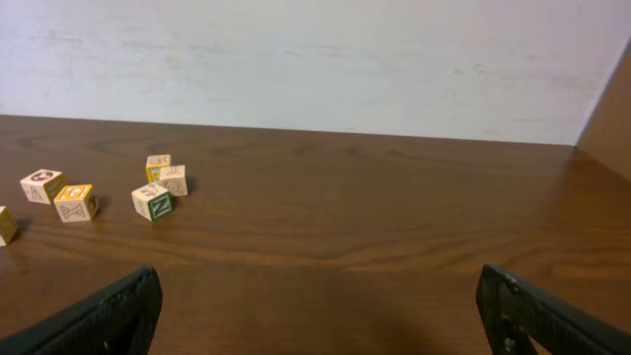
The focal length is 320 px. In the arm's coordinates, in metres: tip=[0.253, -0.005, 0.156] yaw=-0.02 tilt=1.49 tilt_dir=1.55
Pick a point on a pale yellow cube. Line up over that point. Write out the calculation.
Pale yellow cube: at (159, 162)
Where the gripper would land: below the image
Error right in the image ≈ -0.199 m
Error up in the image ≈ 0.308 m
Image right, in the arm's axes = (cos(yaw), sin(yaw)) = (cos(-0.02), sin(-0.02)) = (1.000, -0.020)
Image up, in the arm's axes = (-sin(yaw), cos(yaw)) = (0.020, 1.000)
Move = error right × image right + error up × image up = -0.199 × (1.000, -0.020) + 0.308 × (0.020, 1.000) = (-0.193, 0.312) m
New position = tip + move = (0.253, -0.005) + (-0.193, 0.312) = (0.060, 0.307) m
Distance to move = √((-0.193)² + 0.312²) = 0.367 m
Lined up before moving (within 0.02 m)? 0.367 ≥ 0.02, so no
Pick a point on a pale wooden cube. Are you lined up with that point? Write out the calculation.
Pale wooden cube: at (42, 183)
Where the gripper would land: below the image
Error right in the image ≈ -0.305 m
Error up in the image ≈ 0.243 m
Image right, in the arm's axes = (cos(yaw), sin(yaw)) = (cos(-0.02), sin(-0.02)) = (1.000, -0.020)
Image up, in the arm's axes = (-sin(yaw), cos(yaw)) = (0.020, 1.000)
Move = error right × image right + error up × image up = -0.305 × (1.000, -0.020) + 0.243 × (0.020, 1.000) = (-0.300, 0.249) m
New position = tip + move = (0.253, -0.005) + (-0.300, 0.249) = (-0.047, 0.244) m
Distance to move = √((-0.300)² + 0.249²) = 0.390 m
Lined up (within 0.02 m)? 0.390 ≥ 0.02, so no
